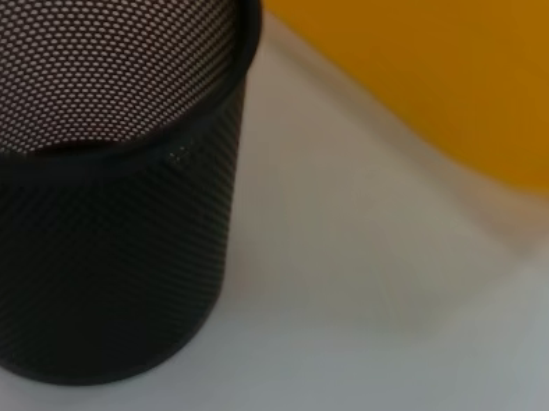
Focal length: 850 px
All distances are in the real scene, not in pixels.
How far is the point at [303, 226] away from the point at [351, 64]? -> 6.5 centimetres
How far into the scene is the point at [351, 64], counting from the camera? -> 29.6 centimetres
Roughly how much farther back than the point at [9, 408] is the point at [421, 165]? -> 6.0 centimetres
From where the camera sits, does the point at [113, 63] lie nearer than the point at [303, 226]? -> yes
